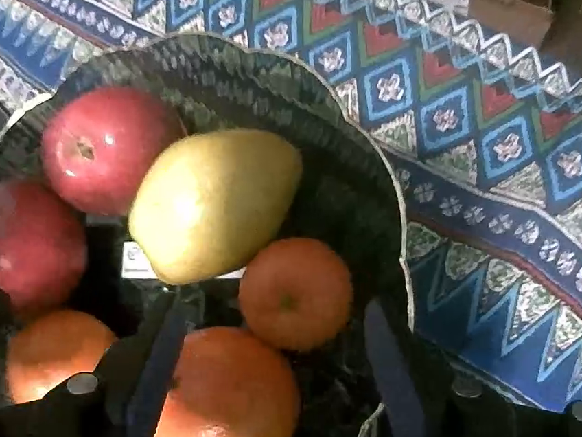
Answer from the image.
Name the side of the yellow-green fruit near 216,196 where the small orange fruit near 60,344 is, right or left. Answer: left
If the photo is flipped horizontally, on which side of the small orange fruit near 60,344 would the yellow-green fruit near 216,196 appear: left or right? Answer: left
